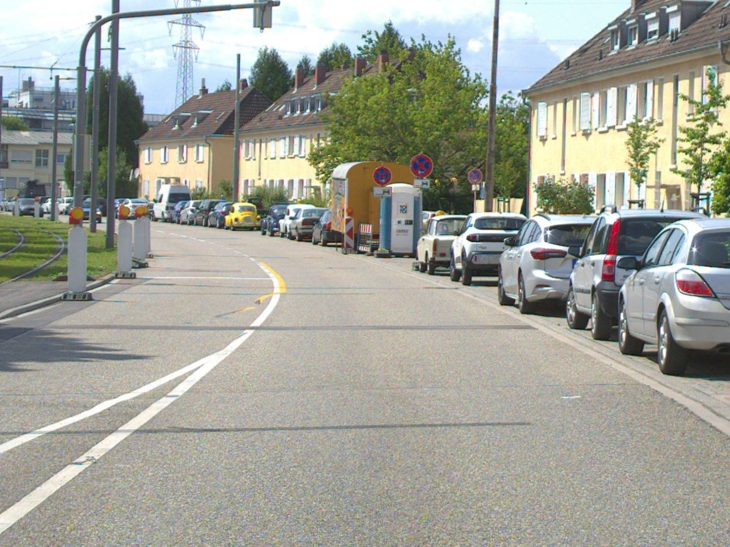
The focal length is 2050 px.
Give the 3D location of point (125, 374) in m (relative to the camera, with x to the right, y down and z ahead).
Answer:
(-2.10, 0.88, 18.02)

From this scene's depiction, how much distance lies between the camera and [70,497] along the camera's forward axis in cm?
1044

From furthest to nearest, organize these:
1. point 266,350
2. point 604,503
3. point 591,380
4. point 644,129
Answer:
point 644,129 → point 266,350 → point 591,380 → point 604,503

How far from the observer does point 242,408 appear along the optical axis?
1509 centimetres

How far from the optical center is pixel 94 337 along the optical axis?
23.1 m

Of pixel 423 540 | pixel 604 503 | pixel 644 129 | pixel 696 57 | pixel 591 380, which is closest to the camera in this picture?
pixel 423 540

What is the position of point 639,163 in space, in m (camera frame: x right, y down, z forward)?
(9.35, -3.72, 69.44)

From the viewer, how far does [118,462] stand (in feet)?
38.7

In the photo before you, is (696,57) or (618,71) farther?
(618,71)

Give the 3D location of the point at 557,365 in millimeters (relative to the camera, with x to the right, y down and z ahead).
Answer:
(1809, 868, 19237)

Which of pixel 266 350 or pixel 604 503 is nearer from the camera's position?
pixel 604 503

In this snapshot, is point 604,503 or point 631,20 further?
point 631,20

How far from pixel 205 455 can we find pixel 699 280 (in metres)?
7.49

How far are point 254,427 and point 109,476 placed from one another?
262 cm

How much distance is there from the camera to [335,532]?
9346 millimetres

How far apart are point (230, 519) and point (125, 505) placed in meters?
0.62

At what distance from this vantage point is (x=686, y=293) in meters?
18.5

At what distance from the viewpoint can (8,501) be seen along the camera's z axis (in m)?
10.3

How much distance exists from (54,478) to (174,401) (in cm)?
442

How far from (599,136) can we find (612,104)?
2.41 m

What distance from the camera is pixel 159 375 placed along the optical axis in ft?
59.4

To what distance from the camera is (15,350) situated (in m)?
20.8

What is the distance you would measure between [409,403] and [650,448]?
3.10 meters
